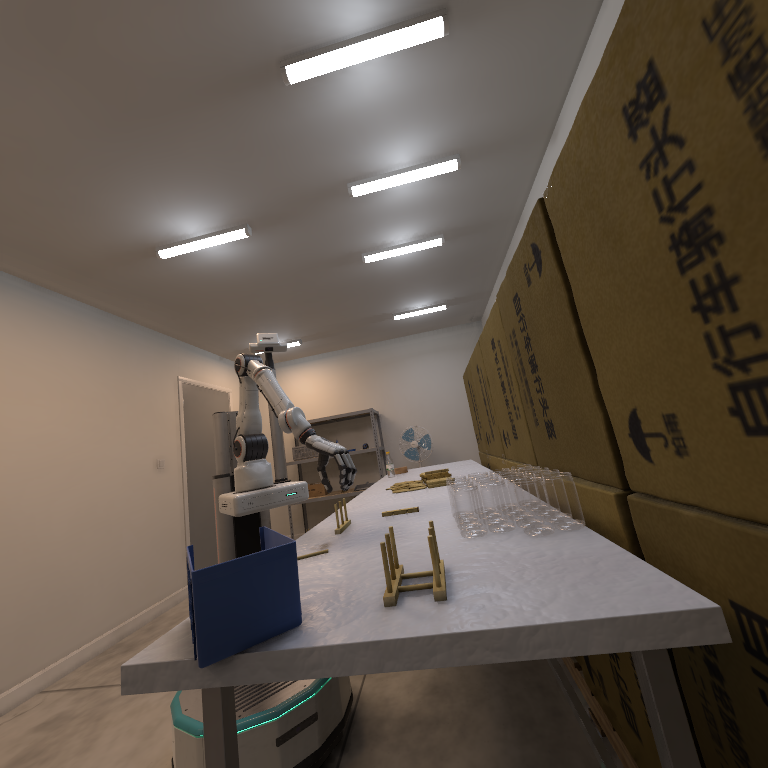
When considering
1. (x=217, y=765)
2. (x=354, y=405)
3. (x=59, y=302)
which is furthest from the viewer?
(x=354, y=405)

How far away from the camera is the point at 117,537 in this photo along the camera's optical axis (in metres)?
2.447

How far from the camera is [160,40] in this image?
3.661 feet

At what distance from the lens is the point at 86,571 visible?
2202 mm

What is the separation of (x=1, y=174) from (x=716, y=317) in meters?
2.499

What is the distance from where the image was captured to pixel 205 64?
1.201 m

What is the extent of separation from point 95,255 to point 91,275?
0.864 feet

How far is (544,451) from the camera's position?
1.123 metres

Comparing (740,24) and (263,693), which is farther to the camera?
(263,693)

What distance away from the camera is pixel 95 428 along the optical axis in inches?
96.07

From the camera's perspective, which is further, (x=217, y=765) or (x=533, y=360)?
(x=533, y=360)

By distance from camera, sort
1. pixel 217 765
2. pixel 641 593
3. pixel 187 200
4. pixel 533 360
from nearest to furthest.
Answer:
1. pixel 641 593
2. pixel 217 765
3. pixel 533 360
4. pixel 187 200

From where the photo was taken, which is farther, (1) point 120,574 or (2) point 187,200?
(1) point 120,574

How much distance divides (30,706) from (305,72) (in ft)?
10.701

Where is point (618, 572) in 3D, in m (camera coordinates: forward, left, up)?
(0.520, -0.367, -0.295)

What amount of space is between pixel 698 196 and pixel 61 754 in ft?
8.588

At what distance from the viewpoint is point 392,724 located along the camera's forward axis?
48.57 inches

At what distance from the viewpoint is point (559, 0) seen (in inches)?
46.81

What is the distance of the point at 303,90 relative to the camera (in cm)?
133.9

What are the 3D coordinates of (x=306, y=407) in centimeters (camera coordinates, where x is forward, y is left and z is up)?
(461.5, 107.8, -32.7)

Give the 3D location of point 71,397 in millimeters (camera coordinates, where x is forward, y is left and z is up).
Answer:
(2317, 2181, -94)

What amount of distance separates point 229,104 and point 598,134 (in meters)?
1.452

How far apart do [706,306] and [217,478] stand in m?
1.647
